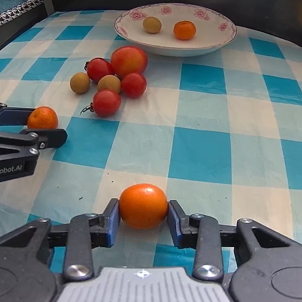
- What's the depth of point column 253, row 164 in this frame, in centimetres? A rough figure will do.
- 19cm
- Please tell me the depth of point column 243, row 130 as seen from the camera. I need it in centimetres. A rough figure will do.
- 22cm
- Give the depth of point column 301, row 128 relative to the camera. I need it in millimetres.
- 212mm
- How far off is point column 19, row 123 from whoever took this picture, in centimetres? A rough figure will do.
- 20cm
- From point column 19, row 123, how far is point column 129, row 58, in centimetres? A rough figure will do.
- 14cm
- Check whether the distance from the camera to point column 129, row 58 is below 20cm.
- nope
